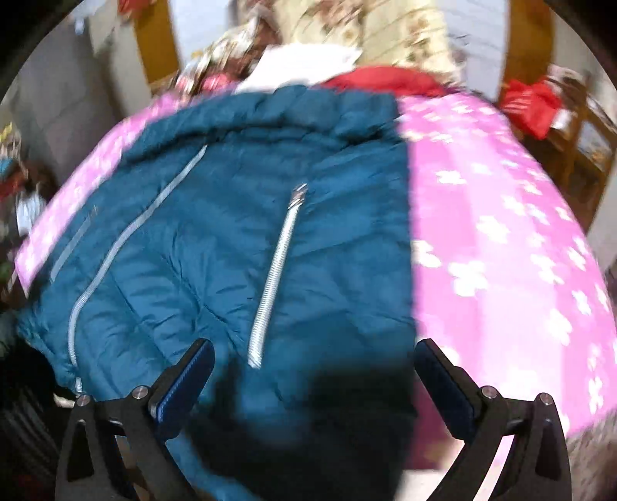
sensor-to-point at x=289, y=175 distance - 22.4cm
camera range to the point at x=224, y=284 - 15.3cm
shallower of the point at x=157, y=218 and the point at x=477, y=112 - the point at x=157, y=218
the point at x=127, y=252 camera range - 16.9cm
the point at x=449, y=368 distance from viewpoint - 7.8cm
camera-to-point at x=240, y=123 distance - 27.2cm
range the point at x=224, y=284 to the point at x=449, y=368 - 14.0cm
